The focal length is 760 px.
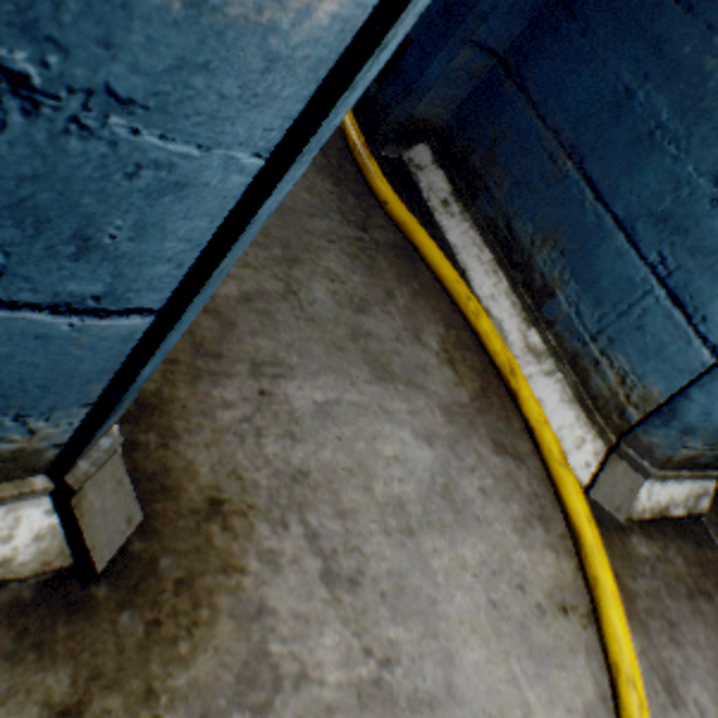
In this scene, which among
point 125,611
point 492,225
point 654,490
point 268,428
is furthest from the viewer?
point 492,225

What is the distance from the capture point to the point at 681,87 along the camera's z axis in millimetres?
2409

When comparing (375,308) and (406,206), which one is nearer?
(375,308)

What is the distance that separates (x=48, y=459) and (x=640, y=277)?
1.92 metres

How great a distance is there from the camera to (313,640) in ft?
5.62

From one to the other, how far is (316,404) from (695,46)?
1706 mm

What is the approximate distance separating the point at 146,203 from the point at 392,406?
148 centimetres

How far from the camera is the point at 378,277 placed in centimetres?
267

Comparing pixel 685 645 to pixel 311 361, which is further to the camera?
pixel 685 645

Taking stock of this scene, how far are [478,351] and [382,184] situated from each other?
77 cm

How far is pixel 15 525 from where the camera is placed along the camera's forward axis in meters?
1.37

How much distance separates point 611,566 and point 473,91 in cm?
190

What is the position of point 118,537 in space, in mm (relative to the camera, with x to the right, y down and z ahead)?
(-440, 308, 1505)

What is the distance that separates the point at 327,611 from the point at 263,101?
124 centimetres

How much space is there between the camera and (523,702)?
1.95 metres

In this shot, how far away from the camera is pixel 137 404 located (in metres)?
1.78

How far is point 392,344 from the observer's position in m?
2.48

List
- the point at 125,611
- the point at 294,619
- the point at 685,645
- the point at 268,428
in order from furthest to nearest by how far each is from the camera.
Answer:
the point at 685,645, the point at 268,428, the point at 294,619, the point at 125,611

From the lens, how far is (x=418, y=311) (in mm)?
2692

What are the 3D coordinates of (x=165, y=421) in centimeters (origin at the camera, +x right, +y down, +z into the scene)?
(-44, 12, 180)

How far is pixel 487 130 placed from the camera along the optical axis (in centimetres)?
306

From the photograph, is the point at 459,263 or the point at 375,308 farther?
the point at 459,263

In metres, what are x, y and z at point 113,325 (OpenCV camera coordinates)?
(-0.34, -0.06, 1.08)
